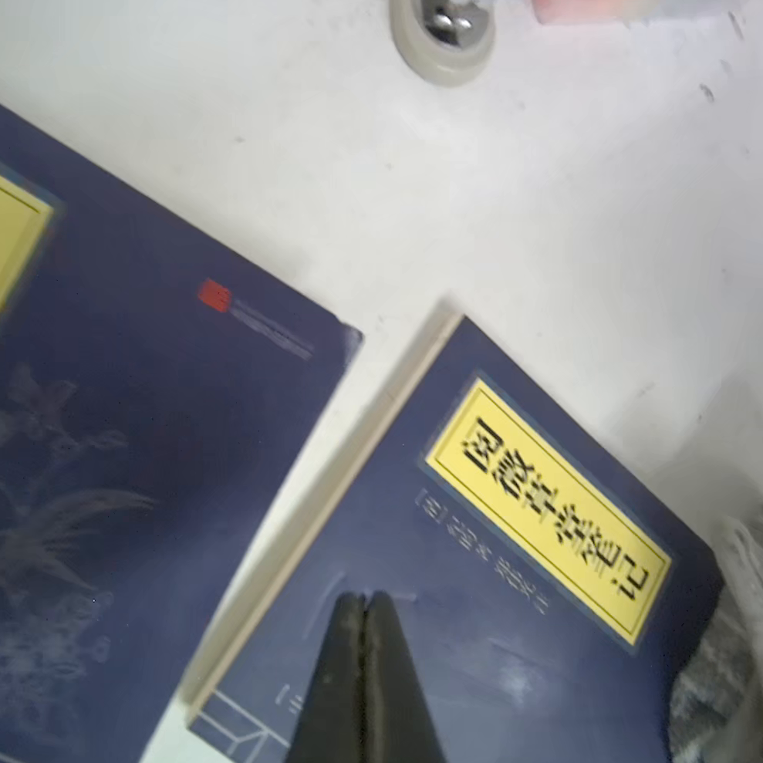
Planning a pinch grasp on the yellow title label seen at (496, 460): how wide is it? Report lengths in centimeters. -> around 3.1 cm
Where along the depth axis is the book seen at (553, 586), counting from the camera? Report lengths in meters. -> around 0.168 m
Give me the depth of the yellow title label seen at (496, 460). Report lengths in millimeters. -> around 167 mm
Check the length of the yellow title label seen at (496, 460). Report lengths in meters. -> around 0.095 m
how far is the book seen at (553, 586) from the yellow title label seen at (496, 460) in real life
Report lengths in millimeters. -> around 43 mm
